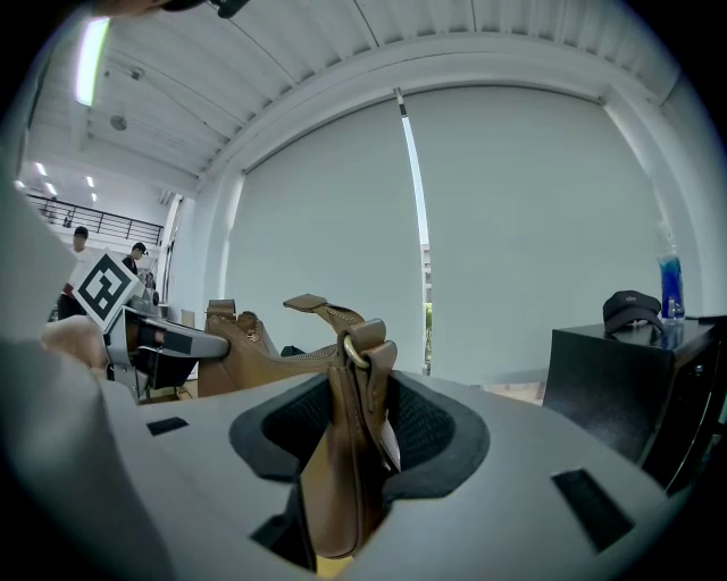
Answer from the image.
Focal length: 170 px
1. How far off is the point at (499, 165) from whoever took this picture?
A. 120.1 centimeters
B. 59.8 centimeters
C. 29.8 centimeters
B.
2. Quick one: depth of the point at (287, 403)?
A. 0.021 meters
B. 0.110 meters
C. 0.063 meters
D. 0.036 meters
C.
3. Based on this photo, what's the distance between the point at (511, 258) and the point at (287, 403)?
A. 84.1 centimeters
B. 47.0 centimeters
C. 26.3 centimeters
A.
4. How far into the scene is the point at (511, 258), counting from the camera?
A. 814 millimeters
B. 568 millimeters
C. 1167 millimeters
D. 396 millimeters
B.
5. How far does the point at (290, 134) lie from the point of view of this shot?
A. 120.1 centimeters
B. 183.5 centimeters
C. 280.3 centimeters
A.
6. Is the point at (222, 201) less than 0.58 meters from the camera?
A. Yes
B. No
B.
